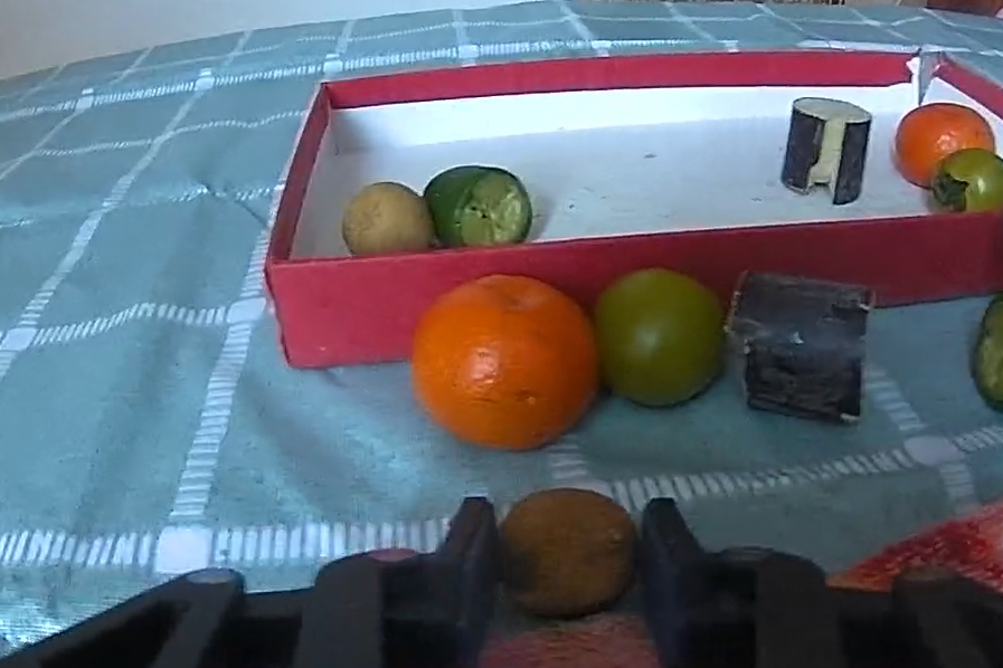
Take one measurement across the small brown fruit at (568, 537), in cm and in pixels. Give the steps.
Actual span ~ 2.3 cm
Opposite edges: (568, 488), (568, 619)
Span in the image = 619 - 488 = 131 px
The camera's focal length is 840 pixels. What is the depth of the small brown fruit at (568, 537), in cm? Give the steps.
Distance = focal length * actual span / span in the image = 840 * 2.3 / 131 = 14.7 cm
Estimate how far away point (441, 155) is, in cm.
36.1
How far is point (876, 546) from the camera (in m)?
0.17
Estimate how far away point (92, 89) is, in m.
0.50
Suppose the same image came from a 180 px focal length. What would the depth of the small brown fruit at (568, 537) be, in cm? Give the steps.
Distance = focal length * actual span / span in the image = 180 * 2.3 / 131 = 3.2 cm
